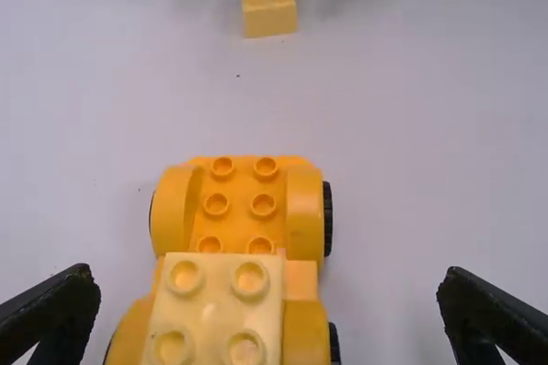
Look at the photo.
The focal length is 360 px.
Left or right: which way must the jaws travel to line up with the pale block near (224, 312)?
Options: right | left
left
